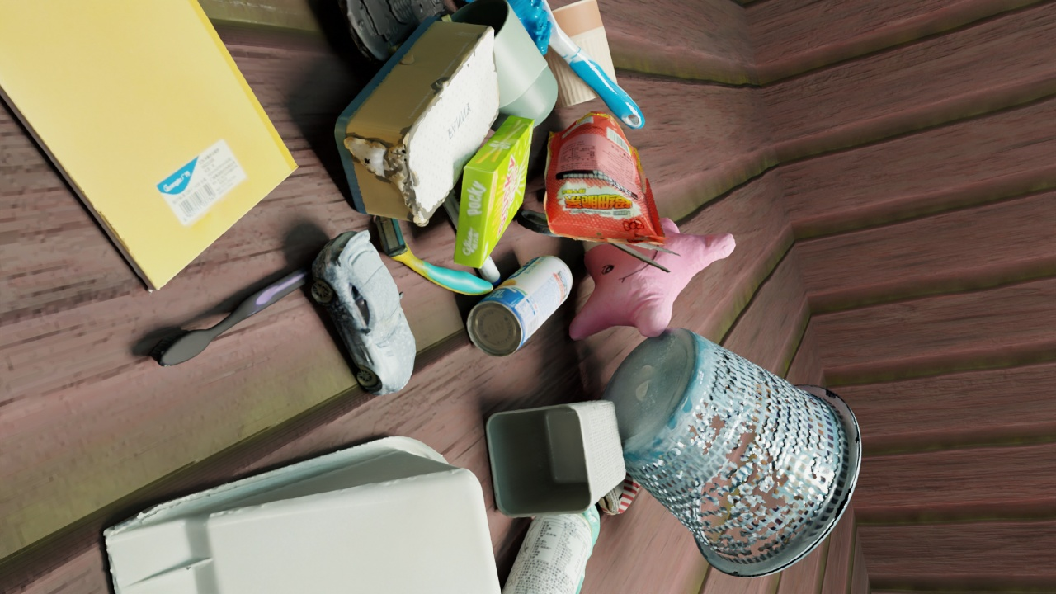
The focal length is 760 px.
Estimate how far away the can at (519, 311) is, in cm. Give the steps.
Opposite edges: (475, 346), (568, 266)
True span parallel to the image plane ~ 11.4 cm
Apparent span = sqrt((568 - 475)**2 + (346 - 266)**2) = 123 px
Distance from the camera = focal length * true span / apparent span = 760 * 11.4 / 123 = 70.4 cm
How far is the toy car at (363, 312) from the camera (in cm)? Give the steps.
Opposite edges: (327, 242), (403, 387)
True span parallel to the image plane ~ 11.3 cm
Apparent span = sqrt((403 - 327)**2 + (387 - 242)**2) = 164 px
Distance from the camera = focal length * true span / apparent span = 760 * 11.3 / 164 = 52.4 cm
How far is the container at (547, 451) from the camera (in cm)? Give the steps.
Opposite edges: (491, 468), (622, 452)
True span parallel to the image plane ~ 12.0 cm
Apparent span = sqrt((622 - 491)**2 + (468 - 452)**2) = 132 px
Distance from the camera = focal length * true span / apparent span = 760 * 12.0 / 132 = 69.1 cm
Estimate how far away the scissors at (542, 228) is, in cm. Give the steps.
Opposite edges: (538, 212), (666, 272)
True span parallel to the image plane ~ 14.7 cm
Apparent span = sqrt((666 - 538)**2 + (272 - 212)**2) = 141 px
Distance from the camera = focal length * true span / apparent span = 760 * 14.7 / 141 = 79.2 cm
